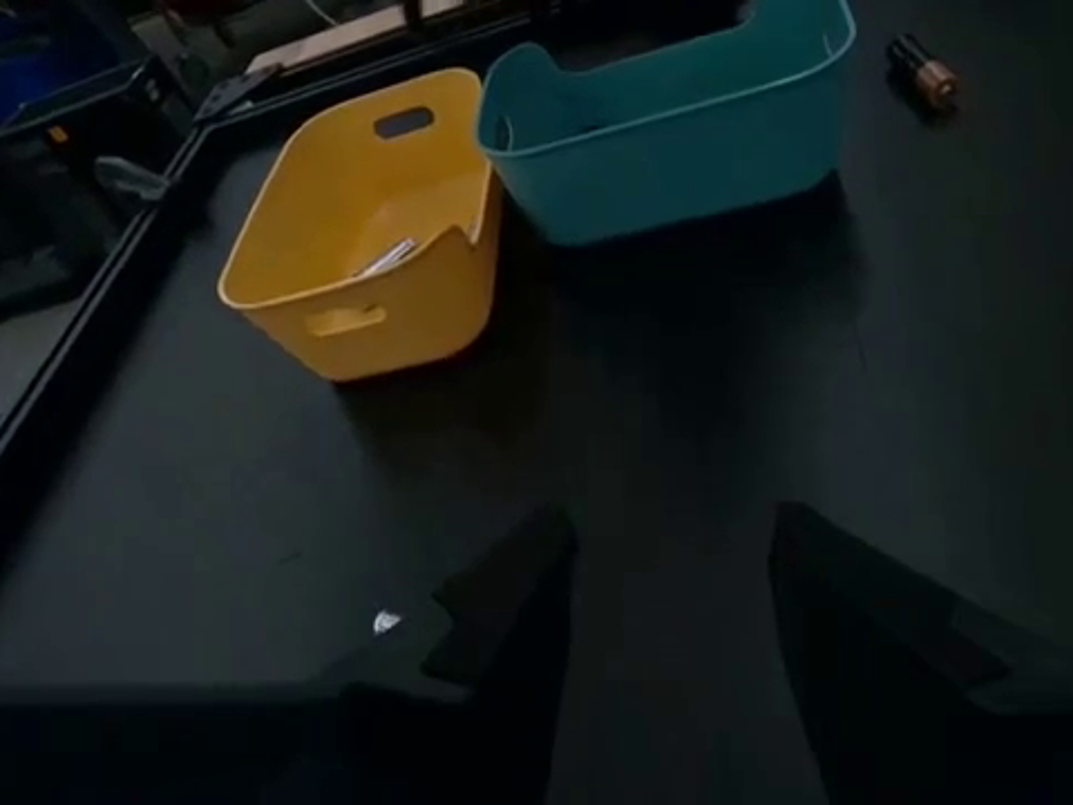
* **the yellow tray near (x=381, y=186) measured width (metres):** 0.117
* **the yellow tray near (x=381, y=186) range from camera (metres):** 0.392
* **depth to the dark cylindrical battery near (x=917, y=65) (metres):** 0.323
